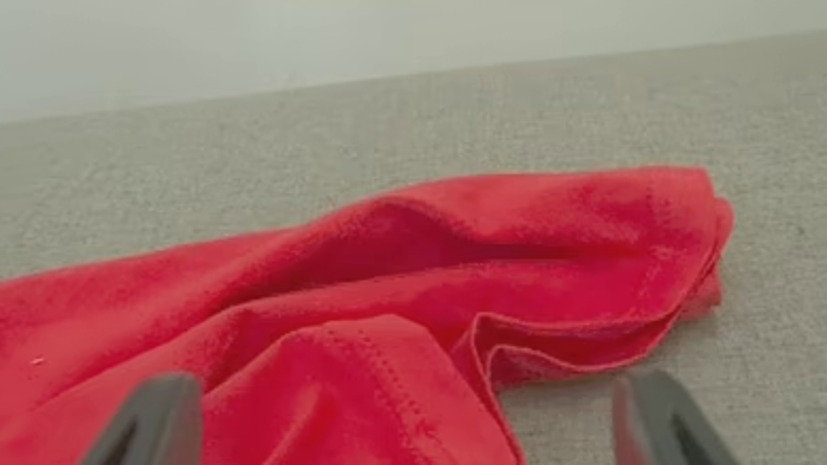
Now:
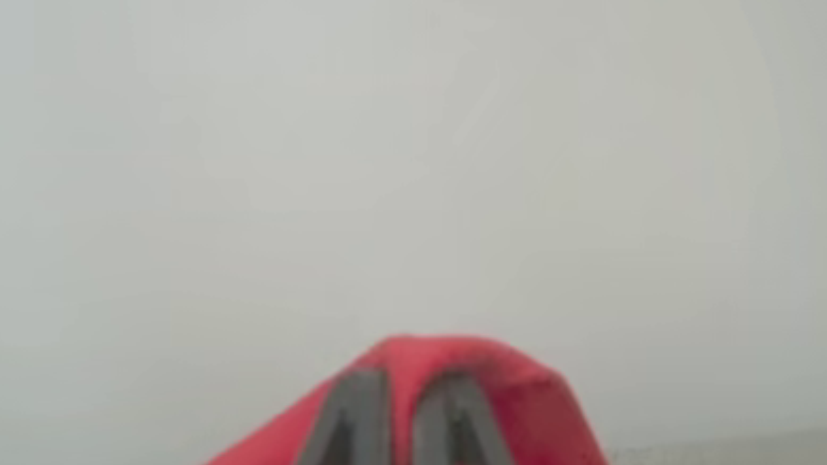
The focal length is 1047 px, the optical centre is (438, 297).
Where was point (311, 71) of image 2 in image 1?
out of view
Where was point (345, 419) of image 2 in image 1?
on the gripper
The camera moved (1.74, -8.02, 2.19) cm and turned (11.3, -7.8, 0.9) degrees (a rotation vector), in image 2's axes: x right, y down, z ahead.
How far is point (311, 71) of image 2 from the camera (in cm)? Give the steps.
Same point in image 1: out of view, so can't triangulate
Depth by eye ≈ 53.1 cm
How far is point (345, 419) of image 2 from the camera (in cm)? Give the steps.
Same point in image 1: it moves with the camera, so can't triangulate
Depth by eye ≈ 9.2 cm
